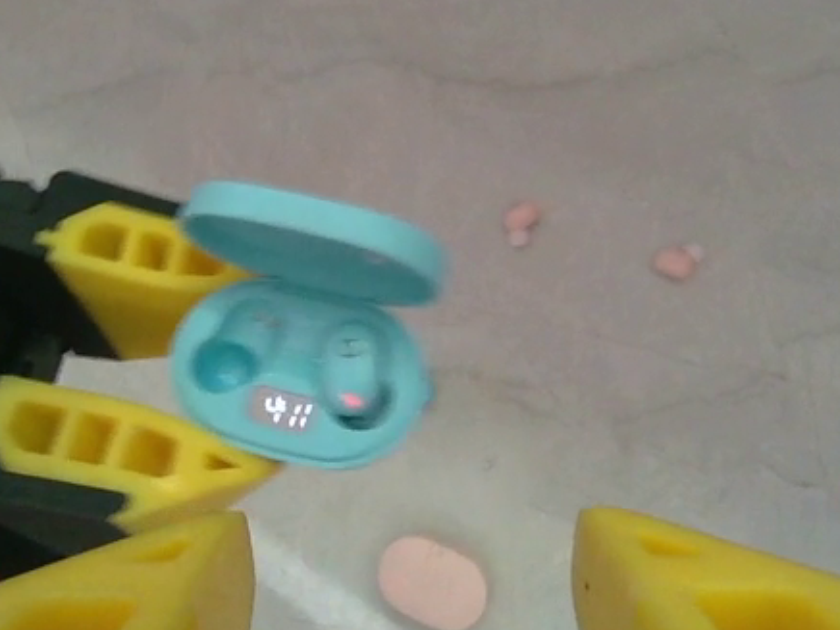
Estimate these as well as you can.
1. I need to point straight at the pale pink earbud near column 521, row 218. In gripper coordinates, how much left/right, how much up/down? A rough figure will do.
Right 7cm, down 10cm.
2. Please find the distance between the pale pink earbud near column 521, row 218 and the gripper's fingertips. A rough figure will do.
Roughly 35cm.
